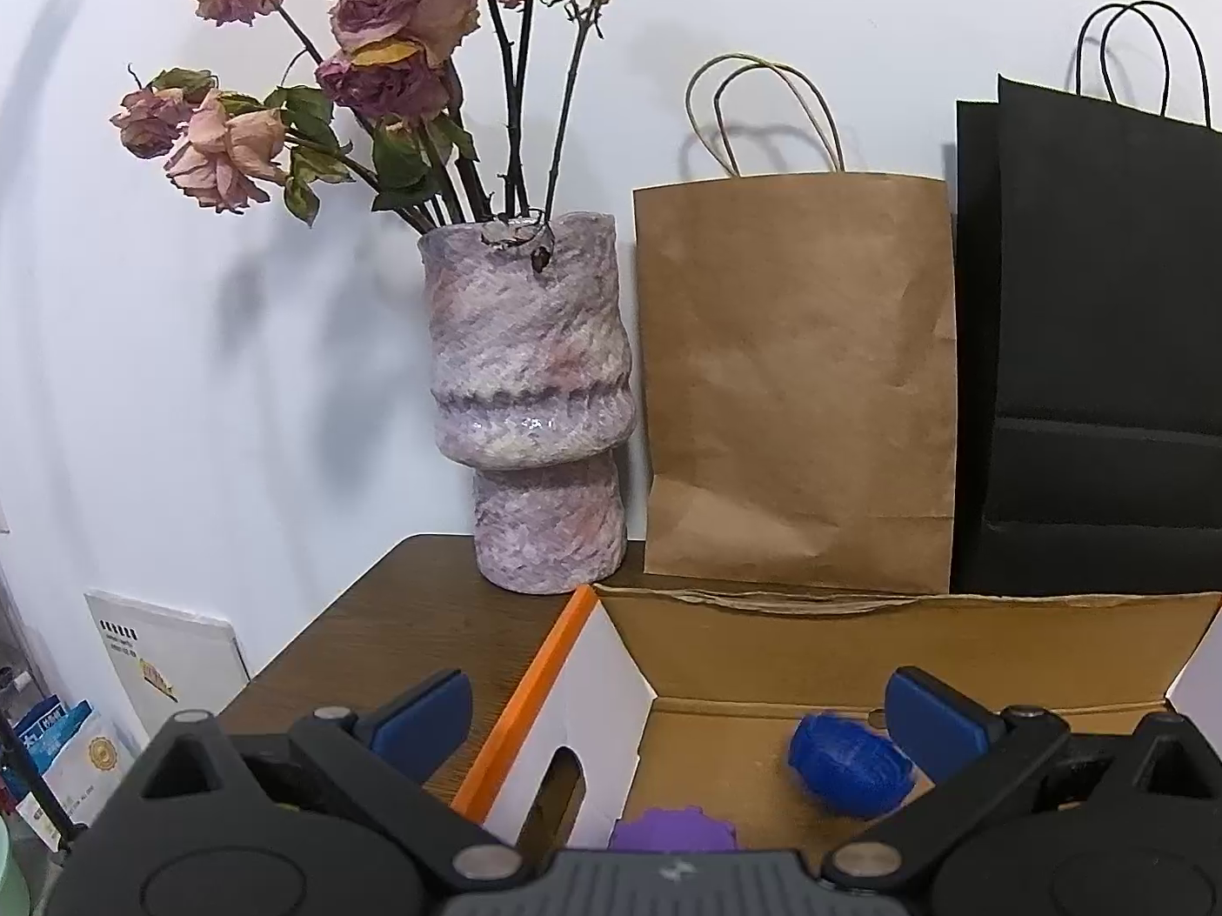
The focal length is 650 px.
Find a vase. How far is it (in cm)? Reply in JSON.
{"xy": [531, 354], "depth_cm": 35.5}
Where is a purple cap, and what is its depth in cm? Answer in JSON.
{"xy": [662, 829], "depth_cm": 22.1}
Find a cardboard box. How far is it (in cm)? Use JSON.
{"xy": [676, 699], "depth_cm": 31.2}
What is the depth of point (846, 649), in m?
0.288
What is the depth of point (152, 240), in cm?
48.9
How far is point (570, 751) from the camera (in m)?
0.229
